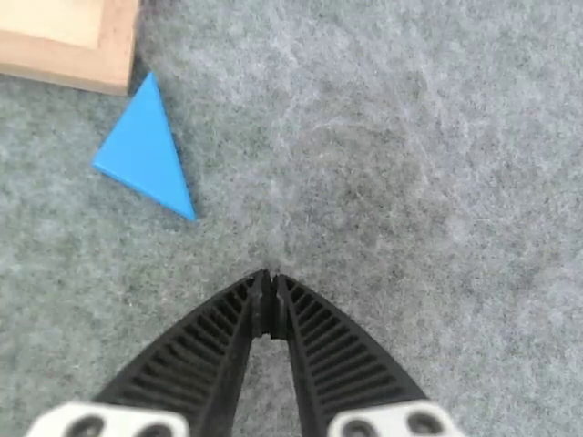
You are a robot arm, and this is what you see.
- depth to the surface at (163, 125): 0.132 m.
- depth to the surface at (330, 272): 0.157 m.
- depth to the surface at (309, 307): 0.113 m.
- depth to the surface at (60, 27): 0.127 m.
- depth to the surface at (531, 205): 0.194 m.
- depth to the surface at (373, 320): 0.162 m.
